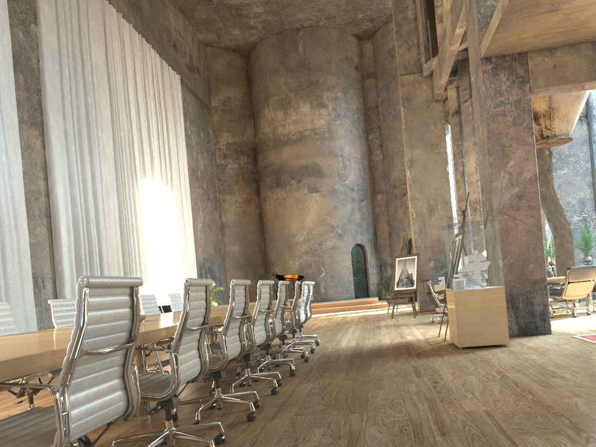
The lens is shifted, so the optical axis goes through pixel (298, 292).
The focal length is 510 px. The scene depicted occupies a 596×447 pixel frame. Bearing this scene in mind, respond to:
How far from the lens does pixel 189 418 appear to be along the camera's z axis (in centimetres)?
391

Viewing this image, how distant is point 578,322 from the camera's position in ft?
26.7

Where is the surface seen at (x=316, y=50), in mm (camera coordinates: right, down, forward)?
(748, -9863, 20869)

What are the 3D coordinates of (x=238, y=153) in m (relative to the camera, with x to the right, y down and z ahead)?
(-2.57, -6.06, 22.24)

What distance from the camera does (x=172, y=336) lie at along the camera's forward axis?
9.92 feet

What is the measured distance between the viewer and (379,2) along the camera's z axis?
19.5m

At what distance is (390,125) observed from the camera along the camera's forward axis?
21.4 m

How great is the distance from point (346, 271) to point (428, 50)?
9.22 metres

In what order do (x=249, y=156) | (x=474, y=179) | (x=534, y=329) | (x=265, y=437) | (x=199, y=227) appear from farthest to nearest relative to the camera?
(x=249, y=156), (x=199, y=227), (x=474, y=179), (x=534, y=329), (x=265, y=437)

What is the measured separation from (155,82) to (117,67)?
7.79 ft

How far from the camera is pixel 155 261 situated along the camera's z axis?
1434 cm

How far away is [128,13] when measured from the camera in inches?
575

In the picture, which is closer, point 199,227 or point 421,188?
point 421,188

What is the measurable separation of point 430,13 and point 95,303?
52.9 feet

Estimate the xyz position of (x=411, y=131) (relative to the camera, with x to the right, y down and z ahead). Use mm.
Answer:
(3088, -4403, 13952)

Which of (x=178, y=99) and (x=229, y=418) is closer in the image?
(x=229, y=418)

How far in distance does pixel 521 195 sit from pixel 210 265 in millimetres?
14395

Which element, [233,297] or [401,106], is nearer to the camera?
[233,297]

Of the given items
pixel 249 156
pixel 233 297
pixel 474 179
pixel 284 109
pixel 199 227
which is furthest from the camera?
pixel 249 156

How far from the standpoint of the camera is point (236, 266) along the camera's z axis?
72.0ft

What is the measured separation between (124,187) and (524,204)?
31.8ft

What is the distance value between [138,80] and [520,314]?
12368 mm

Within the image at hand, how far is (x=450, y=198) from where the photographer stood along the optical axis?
45.4 feet
